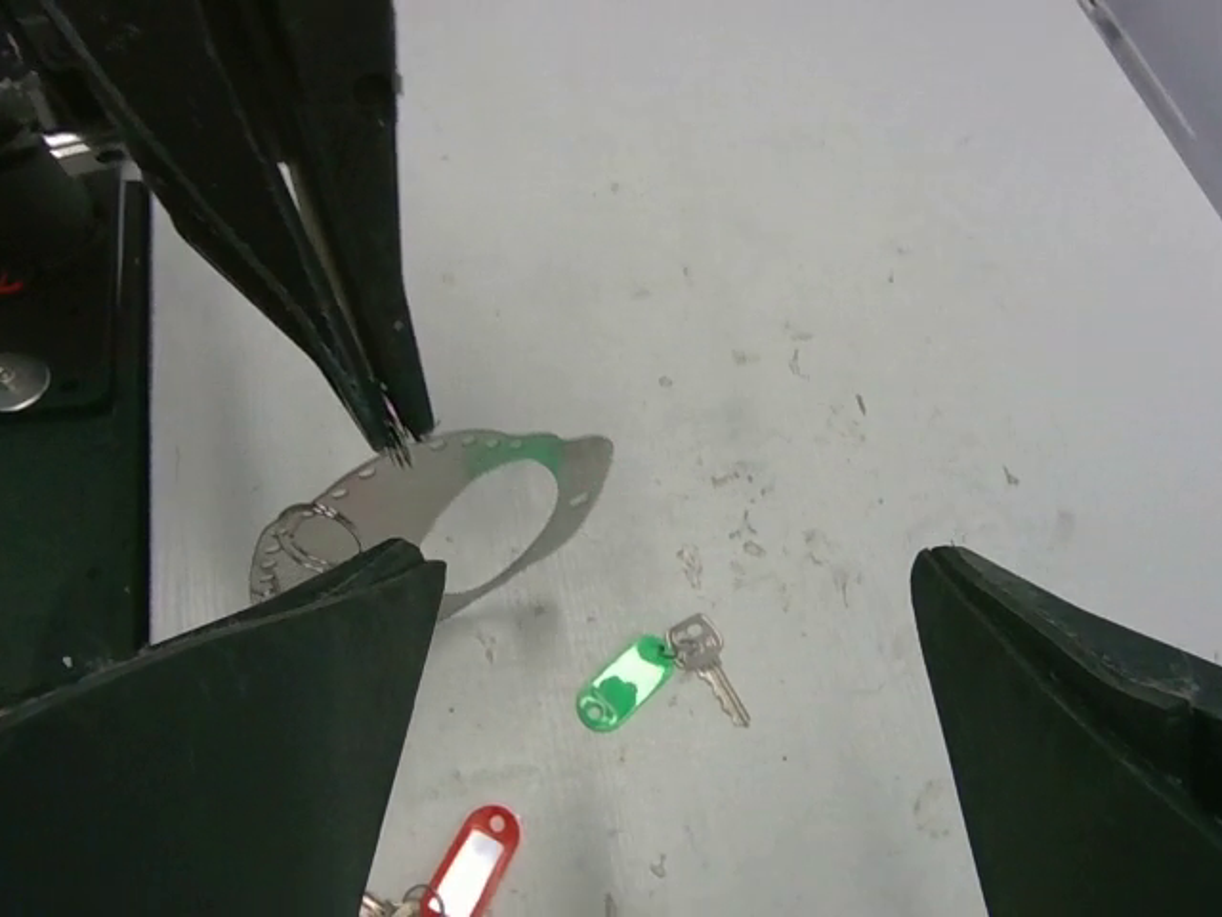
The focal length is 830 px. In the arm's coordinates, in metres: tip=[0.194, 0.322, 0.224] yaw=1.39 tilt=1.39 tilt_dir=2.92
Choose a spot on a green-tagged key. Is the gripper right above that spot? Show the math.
Green-tagged key: at (636, 673)
Spot straight below the gripper: (562, 761)
Error right in the image ≈ 0.030 m
Error up in the image ≈ 0.038 m
Image right, in the arm's axes = (cos(yaw), sin(yaw)) = (cos(1.39), sin(1.39)) = (0.180, 0.984)
Image up, in the arm's axes = (-sin(yaw), cos(yaw)) = (-0.984, 0.180)
Move = error right × image right + error up × image up = 0.030 × (0.180, 0.984) + 0.038 × (-0.984, 0.180) = (-0.032, 0.036) m
Goal = tip + move = (0.194, 0.322) + (-0.032, 0.036) = (0.162, 0.358) m
Distance to move = √((-0.032)² + 0.036²) = 0.048 m
Lined up (within 0.02 m)? 0.048 ≥ 0.02, so no
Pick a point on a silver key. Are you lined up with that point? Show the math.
Silver key: at (692, 639)
Spot straight below the gripper: (562, 761)
Error right in the image ≈ 0.054 m
Error up in the image ≈ 0.055 m
Image right, in the arm's axes = (cos(yaw), sin(yaw)) = (cos(1.39), sin(1.39)) = (0.180, 0.984)
Image up, in the arm's axes = (-sin(yaw), cos(yaw)) = (-0.984, 0.180)
Move = error right × image right + error up × image up = 0.054 × (0.180, 0.984) + 0.055 × (-0.984, 0.180) = (-0.044, 0.063) m
Goal = tip + move = (0.194, 0.322) + (-0.044, 0.063) = (0.150, 0.385) m
Distance to move = √((-0.044)² + 0.063²) = 0.077 m
Lined up (within 0.02 m)? 0.077 ≥ 0.02, so no
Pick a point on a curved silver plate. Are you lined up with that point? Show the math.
Curved silver plate: at (382, 505)
Spot straight below the gripper: (562, 761)
Error right in the image ≈ -0.063 m
Error up in the image ≈ 0.036 m
Image right, in the arm's axes = (cos(yaw), sin(yaw)) = (cos(1.39), sin(1.39)) = (0.180, 0.984)
Image up, in the arm's axes = (-sin(yaw), cos(yaw)) = (-0.984, 0.180)
Move = error right × image right + error up × image up = -0.063 × (0.180, 0.984) + 0.036 × (-0.984, 0.180) = (-0.047, -0.056) m
Goal = tip + move = (0.194, 0.322) + (-0.047, -0.056) = (0.147, 0.266) m
Distance to move = √((-0.047)² + (-0.056)²) = 0.073 m
Lined up (within 0.02 m)? 0.073 ≥ 0.02, so no
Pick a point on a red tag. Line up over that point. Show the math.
Red tag: at (472, 868)
Spot straight below the gripper: (562, 761)
Error right in the image ≈ -0.032 m
Error up in the image ≈ -0.040 m
Image right, in the arm's axes = (cos(yaw), sin(yaw)) = (cos(1.39), sin(1.39)) = (0.180, 0.984)
Image up, in the arm's axes = (-sin(yaw), cos(yaw)) = (-0.984, 0.180)
Move = error right × image right + error up × image up = -0.032 × (0.180, 0.984) + (-0.040) × (-0.984, 0.180) = (0.034, -0.039) m
Goal = tip + move = (0.194, 0.322) + (0.034, -0.039) = (0.228, 0.283) m
Distance to move = √(0.034² + (-0.039)²) = 0.052 m
Lined up before moving (within 0.02 m)? 0.052 ≥ 0.02, so no
